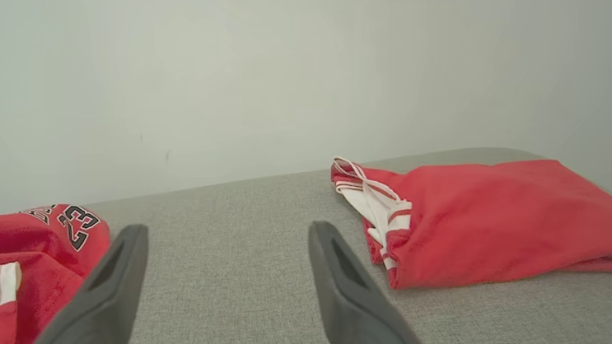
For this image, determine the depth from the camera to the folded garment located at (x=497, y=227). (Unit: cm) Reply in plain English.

The range from the camera to the folded garment located at (x=497, y=227) is 29.5 cm.

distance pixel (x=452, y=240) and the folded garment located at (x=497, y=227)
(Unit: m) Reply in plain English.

Going straight from pixel (x=452, y=240) to the folded garment located at (x=497, y=227) covers 0.037 m.

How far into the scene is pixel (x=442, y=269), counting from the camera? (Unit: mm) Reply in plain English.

In this image, the depth of pixel (x=442, y=269) is roughly 271 mm.

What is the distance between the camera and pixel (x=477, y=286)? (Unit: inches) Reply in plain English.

The range from the camera to pixel (x=477, y=286) is 11.1 in.

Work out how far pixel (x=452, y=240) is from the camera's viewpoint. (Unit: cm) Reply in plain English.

The distance between the lens and pixel (x=452, y=240) is 28.1 cm.

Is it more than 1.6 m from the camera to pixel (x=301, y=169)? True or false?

False

